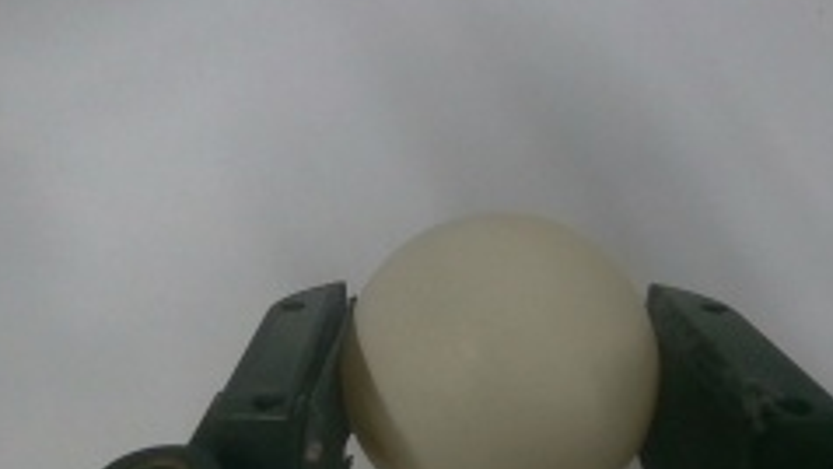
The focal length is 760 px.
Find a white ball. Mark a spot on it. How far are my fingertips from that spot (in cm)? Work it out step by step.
Where the fingertips would meet: pixel (478, 351), depth ≈ 11.2 cm
White ball: pixel (498, 351), depth ≈ 7.4 cm
Forward = object depth - fingertip depth = 7.4 - 11.2 = -3.8 cm
Right of the fingertips ≈ -0.1 cm
Down from the fingertips ≈ -0.2 cm
Straight-line distance = √(forward² + right² + down²) = √((-3.8)² + (-0.1)² + (-0.2)²) = 3.8 cm
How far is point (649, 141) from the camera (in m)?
0.18
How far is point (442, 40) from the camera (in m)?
0.19
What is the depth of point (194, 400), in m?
0.17
